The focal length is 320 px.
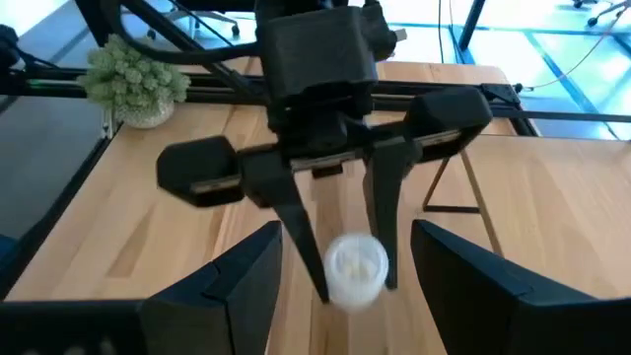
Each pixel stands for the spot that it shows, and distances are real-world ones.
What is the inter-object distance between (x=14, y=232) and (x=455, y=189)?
640 millimetres

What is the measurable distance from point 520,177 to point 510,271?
296 mm

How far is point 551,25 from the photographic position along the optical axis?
106.36 inches

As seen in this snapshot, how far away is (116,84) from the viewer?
0.463 m

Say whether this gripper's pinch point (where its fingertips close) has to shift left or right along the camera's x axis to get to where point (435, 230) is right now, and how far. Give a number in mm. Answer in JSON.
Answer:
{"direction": "right", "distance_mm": 23}

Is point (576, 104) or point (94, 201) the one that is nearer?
point (94, 201)

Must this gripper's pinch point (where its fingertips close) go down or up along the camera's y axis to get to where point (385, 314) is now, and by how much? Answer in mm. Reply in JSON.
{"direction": "down", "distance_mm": 140}

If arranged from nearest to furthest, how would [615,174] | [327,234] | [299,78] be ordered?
[299,78], [615,174], [327,234]

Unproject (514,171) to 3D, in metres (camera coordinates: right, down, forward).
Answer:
(0.195, -0.007, 0.323)

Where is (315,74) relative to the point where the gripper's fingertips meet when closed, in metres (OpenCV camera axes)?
(-0.014, -0.065, 0.034)

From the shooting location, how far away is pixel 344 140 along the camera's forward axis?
0.565ft

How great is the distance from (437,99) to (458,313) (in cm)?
13.9

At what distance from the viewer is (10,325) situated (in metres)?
0.035

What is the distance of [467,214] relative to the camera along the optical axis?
1.522 ft

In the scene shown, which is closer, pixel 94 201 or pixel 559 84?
pixel 94 201

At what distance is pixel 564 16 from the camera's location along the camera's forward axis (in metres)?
2.824

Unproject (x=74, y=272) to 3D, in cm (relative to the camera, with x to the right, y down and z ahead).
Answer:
(-30.6, 11.7, 38.9)

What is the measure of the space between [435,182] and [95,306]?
0.432 metres

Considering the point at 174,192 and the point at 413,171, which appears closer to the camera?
the point at 174,192

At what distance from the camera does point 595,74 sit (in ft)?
7.372

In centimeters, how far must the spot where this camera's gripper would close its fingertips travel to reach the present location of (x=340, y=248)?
5.6

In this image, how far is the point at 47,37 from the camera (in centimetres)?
232.7

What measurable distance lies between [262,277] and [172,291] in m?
0.023

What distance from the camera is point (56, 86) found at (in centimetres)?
60.4

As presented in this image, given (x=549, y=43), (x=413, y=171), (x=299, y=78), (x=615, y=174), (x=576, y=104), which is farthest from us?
(x=549, y=43)

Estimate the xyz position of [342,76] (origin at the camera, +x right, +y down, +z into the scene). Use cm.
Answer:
(0.9, -4.6, 14.5)

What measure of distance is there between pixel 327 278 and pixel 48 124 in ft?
2.283
